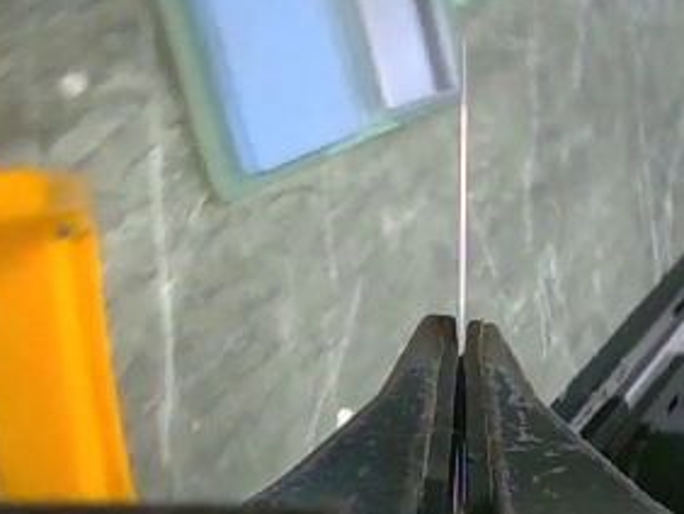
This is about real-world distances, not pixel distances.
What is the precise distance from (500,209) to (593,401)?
0.438 ft

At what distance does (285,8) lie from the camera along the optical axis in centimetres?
34.1

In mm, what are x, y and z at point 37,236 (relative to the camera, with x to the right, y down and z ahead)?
(-72, -5, 238)

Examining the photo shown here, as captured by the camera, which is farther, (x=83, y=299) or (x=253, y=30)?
(x=253, y=30)

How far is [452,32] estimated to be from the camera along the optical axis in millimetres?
418

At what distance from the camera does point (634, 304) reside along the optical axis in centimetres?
55.2

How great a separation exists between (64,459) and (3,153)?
8.9 centimetres

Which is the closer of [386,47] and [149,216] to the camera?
[149,216]

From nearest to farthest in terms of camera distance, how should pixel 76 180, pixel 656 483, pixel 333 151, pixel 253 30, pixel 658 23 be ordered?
pixel 76 180, pixel 253 30, pixel 333 151, pixel 656 483, pixel 658 23

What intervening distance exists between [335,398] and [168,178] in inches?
4.27

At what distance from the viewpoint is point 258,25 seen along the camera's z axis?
0.332 m

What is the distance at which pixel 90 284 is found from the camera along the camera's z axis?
0.817 feet

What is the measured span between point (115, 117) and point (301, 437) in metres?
0.132

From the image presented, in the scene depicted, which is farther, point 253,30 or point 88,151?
point 253,30

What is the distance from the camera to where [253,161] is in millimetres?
332

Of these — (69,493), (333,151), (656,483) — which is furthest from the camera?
(656,483)

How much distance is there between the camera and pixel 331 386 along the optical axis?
0.366 metres

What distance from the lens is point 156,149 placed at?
0.314 metres

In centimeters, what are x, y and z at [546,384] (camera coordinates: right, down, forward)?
(10.4, 6.5, 47.6)

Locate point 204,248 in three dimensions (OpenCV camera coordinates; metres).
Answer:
(-0.045, -0.003, 0.326)

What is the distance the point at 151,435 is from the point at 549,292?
243 mm

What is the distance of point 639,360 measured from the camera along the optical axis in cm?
55.4

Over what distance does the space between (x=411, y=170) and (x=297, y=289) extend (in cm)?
8.4
